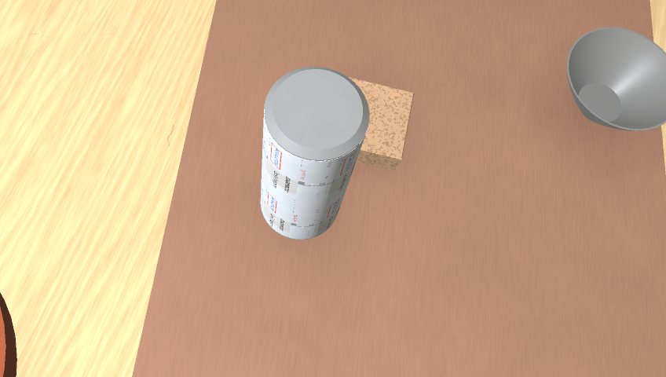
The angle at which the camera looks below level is 67°.
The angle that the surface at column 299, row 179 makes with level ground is 90°.
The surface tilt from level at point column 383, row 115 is 0°.
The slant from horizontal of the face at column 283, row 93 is 0°.
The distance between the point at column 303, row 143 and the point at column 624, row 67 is 0.307m.
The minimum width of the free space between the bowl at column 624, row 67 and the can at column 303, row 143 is 0.176m.
